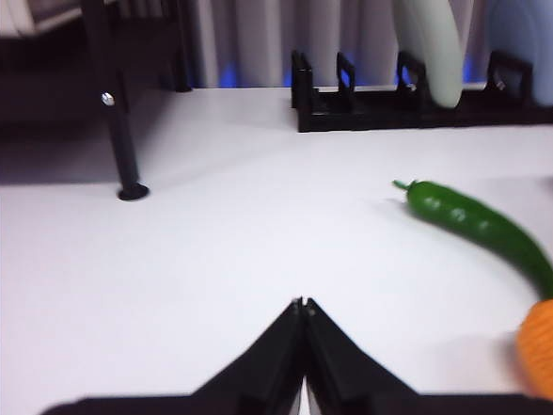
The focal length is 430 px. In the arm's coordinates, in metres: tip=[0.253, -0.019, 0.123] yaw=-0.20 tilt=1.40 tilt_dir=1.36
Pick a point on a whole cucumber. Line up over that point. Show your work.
Whole cucumber: pixel (483, 231)
Spot straight below the gripper: below the picture
Gap right in the picture: about 0.144 m
Gap up in the picture: about 0.185 m
Picture right, in the arm's axes = (cos(yaw), sin(yaw)) = (cos(-0.20), sin(-0.20)) = (0.980, -0.199)
Picture up, in the arm's axes = (-sin(yaw), cos(yaw)) = (0.199, 0.980)
Move = gap right * picture right + gap up * picture up = 0.144 * (0.980, -0.199) + 0.185 * (0.199, 0.980) = (0.178, 0.153) m
Target = tip + move = (0.253, -0.019) + (0.178, 0.153) = (0.431, 0.134) m
Distance to move = sqrt(0.178^2 + 0.153^2) = 0.235 m
Lined up to begin with (within 0.02 m)? 0.235 >= 0.02, so no
